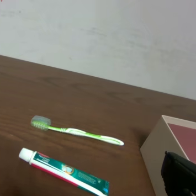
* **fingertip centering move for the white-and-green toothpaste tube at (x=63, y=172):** Left by 1 in; down by 6 in
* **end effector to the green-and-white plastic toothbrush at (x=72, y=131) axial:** 9 in
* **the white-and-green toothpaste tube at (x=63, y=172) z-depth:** 10 in
